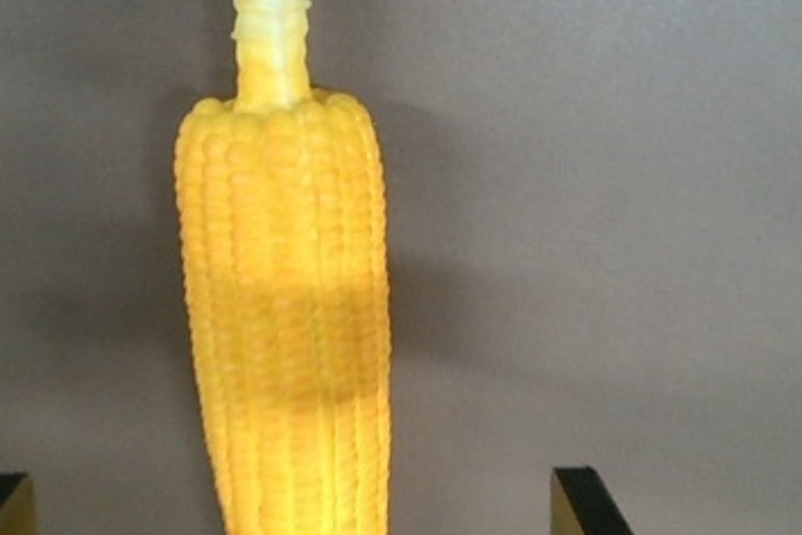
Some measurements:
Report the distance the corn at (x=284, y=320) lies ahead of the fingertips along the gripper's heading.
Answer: I'd say 3.5 centimeters.
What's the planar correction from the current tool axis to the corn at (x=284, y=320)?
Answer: Move the gripper 0.5 centimeters left and 2.0 centimeters up.
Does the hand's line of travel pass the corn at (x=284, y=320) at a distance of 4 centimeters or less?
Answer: Yes.
